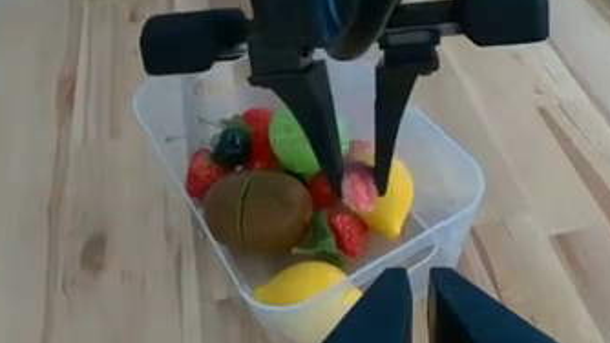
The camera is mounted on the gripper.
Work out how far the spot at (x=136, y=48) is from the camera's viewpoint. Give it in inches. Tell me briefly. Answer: 21.9 in or so.
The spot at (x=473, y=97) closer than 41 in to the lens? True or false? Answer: True
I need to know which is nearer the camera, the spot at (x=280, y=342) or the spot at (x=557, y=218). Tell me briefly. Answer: The spot at (x=280, y=342) sits closer.
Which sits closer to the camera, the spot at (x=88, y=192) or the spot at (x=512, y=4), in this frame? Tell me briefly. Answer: That's the spot at (x=512, y=4).
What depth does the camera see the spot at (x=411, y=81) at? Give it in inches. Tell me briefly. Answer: 12.0 in.
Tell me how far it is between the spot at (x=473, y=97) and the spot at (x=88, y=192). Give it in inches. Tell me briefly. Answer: Roughly 11.8 in in a straight line.
